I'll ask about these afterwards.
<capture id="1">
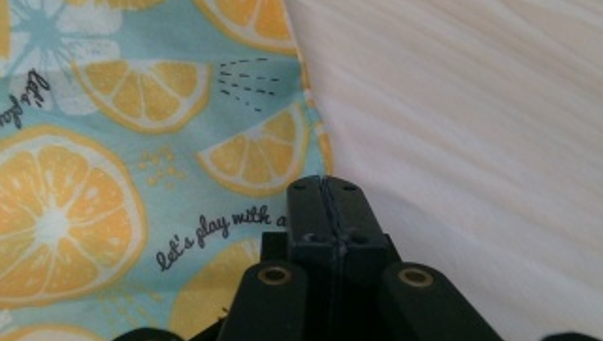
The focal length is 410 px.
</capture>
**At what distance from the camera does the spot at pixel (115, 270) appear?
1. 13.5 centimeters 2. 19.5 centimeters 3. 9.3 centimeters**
3

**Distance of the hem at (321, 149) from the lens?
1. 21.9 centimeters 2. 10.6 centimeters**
2

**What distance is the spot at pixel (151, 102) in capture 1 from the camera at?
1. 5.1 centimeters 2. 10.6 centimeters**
2

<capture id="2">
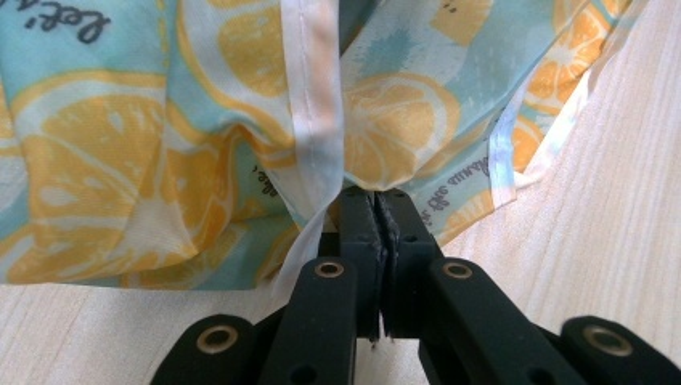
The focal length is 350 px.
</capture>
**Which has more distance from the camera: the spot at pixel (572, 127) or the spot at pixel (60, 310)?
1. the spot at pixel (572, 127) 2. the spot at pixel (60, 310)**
1

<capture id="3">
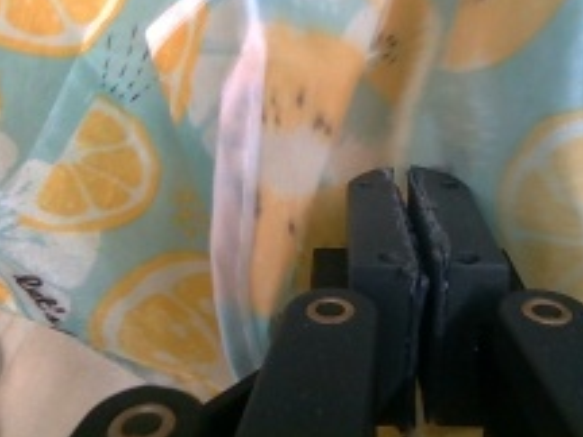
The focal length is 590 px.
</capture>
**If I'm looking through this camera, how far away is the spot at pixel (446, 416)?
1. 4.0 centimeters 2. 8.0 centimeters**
2

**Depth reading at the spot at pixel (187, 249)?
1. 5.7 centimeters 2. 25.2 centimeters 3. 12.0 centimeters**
3

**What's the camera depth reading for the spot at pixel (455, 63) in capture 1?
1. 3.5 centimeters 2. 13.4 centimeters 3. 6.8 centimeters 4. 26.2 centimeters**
2

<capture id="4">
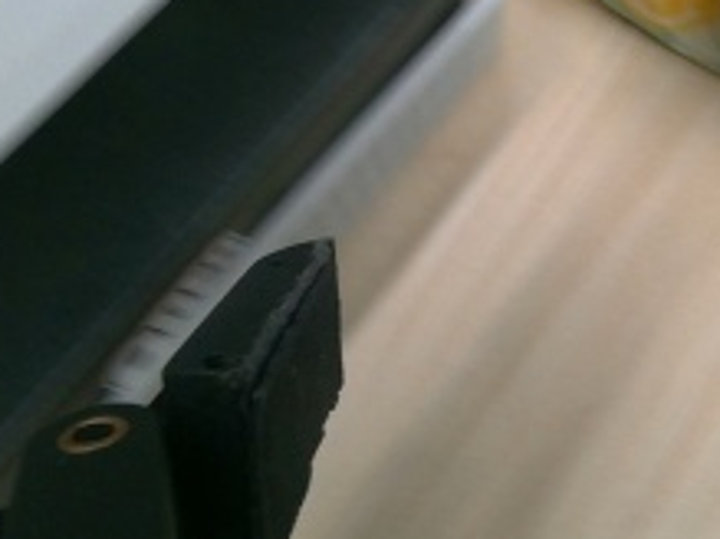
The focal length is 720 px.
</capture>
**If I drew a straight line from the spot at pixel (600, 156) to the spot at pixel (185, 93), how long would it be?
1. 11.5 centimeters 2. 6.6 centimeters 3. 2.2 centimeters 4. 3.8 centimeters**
1

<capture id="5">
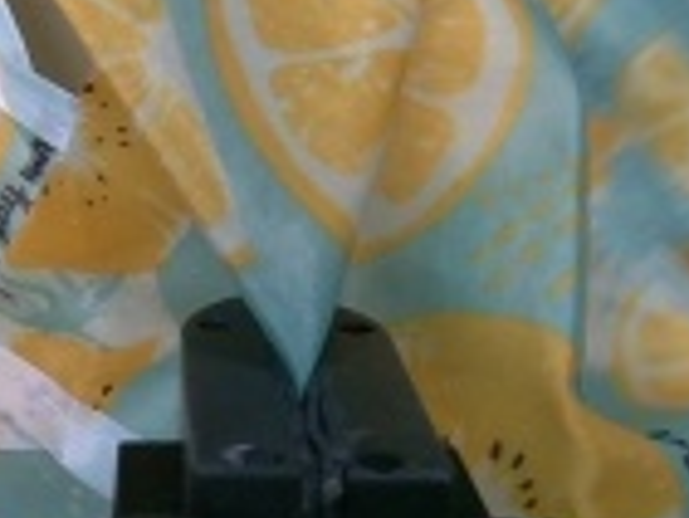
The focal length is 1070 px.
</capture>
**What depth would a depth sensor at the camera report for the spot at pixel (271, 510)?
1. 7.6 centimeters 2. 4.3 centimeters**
1

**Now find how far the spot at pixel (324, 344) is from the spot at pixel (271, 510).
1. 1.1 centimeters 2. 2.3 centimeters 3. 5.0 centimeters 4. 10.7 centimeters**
2

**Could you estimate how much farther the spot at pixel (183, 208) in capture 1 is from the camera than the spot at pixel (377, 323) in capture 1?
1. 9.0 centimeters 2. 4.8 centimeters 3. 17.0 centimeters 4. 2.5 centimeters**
4

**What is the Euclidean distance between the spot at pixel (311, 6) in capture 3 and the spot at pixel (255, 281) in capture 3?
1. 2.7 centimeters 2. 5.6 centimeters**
2

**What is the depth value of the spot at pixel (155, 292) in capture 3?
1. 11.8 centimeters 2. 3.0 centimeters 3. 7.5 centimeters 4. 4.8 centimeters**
1

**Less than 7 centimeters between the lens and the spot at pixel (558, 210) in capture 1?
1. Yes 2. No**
2

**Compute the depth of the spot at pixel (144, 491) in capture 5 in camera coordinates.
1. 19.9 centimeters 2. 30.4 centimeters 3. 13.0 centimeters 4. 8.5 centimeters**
4

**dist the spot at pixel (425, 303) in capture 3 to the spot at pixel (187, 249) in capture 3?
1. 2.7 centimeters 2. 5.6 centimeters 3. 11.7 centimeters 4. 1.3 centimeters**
2

